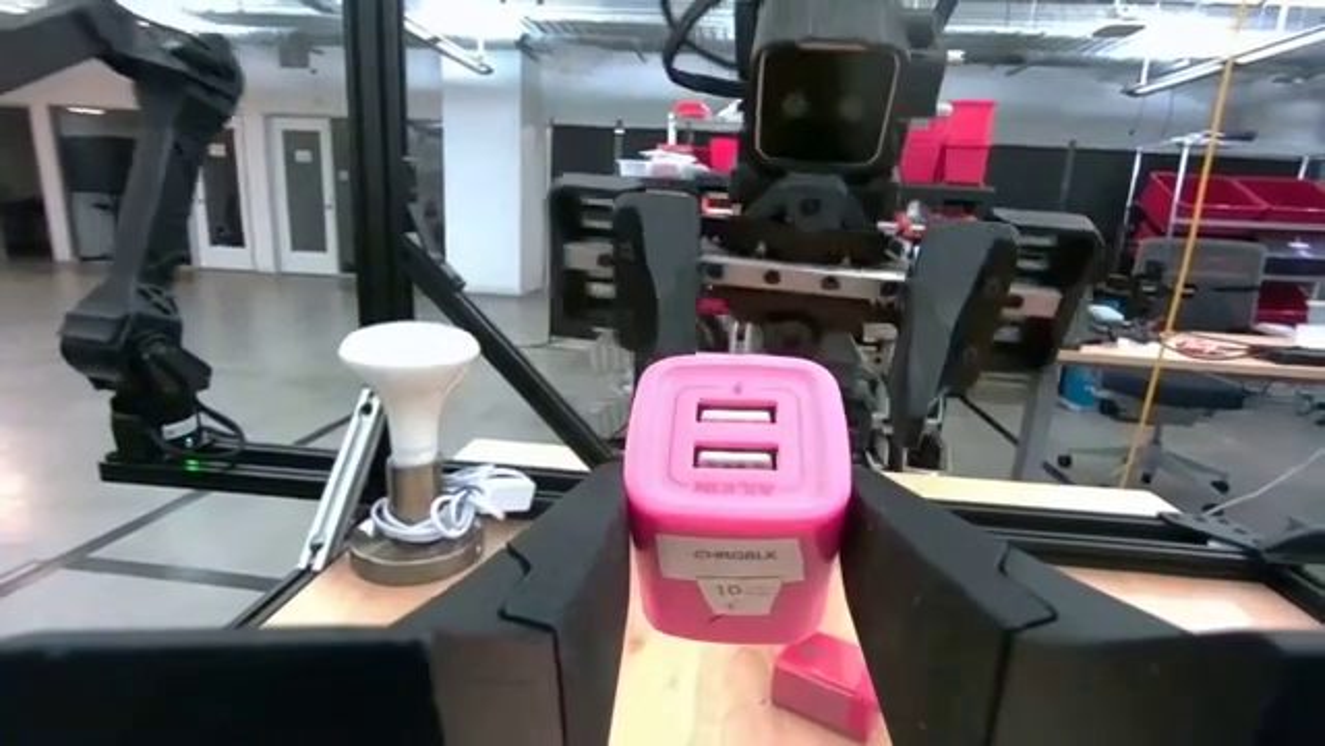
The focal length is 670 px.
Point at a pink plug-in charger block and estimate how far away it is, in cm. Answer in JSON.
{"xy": [738, 448], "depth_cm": 10.3}
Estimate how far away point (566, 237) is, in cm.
24.2
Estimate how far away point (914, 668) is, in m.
0.077
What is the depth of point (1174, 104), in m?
4.420
